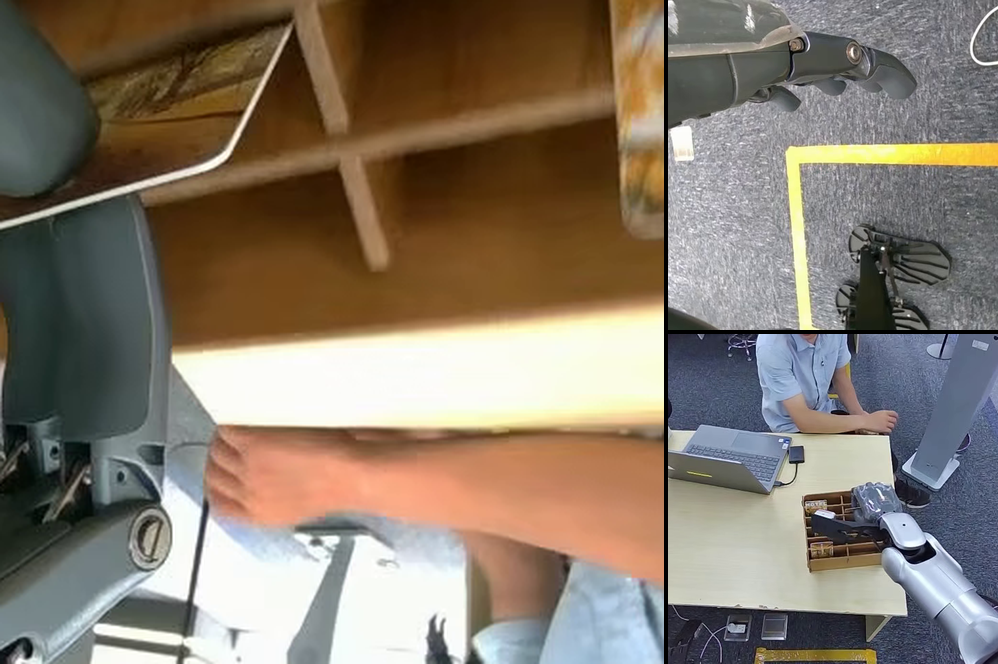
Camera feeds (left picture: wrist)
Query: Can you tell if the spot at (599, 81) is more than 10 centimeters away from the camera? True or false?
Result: True.
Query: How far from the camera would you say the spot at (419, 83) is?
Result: It's about 14.0 centimeters away.
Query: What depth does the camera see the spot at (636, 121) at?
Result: The spot at (636, 121) sits about 12.6 centimeters away.
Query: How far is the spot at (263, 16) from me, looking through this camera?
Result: That's 12.9 centimeters.
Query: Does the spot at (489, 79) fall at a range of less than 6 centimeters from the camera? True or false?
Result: False.
